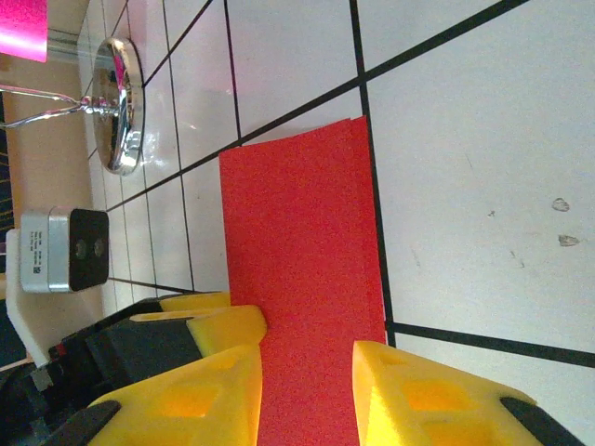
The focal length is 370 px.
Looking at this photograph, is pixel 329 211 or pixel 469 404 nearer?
pixel 469 404

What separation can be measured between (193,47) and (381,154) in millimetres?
193

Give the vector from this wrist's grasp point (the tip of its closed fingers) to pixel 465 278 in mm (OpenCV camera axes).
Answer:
(53, -17, 28)

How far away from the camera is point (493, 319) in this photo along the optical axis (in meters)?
0.114

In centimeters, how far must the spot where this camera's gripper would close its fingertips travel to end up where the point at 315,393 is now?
9.5

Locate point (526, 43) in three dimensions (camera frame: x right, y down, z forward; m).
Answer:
(0.064, -0.051, 0.101)

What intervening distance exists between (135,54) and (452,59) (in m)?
0.349

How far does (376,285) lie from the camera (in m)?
0.149

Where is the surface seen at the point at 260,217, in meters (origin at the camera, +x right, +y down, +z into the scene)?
(-0.019, -0.005, 0.196)

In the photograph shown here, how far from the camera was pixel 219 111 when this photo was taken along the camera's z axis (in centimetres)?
24.3

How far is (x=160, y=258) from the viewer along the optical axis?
36.2 cm

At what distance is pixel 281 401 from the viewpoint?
0.626 ft

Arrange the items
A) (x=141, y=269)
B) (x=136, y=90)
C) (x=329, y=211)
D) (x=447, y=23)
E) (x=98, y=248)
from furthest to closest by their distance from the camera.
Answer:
(x=141, y=269) > (x=136, y=90) > (x=98, y=248) > (x=329, y=211) > (x=447, y=23)

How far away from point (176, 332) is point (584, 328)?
145 millimetres

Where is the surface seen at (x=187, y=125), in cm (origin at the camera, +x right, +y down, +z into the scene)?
(-8.6, -7.9, 28.6)

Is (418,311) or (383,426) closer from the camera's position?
(383,426)

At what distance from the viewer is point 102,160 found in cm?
43.2

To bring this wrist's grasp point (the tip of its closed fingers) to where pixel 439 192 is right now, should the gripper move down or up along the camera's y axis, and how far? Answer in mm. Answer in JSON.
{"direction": "up", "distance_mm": 46}

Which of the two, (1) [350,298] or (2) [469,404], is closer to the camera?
(2) [469,404]

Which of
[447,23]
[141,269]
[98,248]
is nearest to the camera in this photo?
[447,23]

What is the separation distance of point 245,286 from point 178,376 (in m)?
0.132

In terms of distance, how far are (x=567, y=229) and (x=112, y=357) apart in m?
0.176

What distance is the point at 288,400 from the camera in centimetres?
18.7

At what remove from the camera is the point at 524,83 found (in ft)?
0.336

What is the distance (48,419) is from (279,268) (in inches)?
4.63

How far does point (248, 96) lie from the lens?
0.214 m

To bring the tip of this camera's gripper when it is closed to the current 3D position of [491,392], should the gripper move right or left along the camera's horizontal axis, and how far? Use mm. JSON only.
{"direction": "right", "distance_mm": 32}
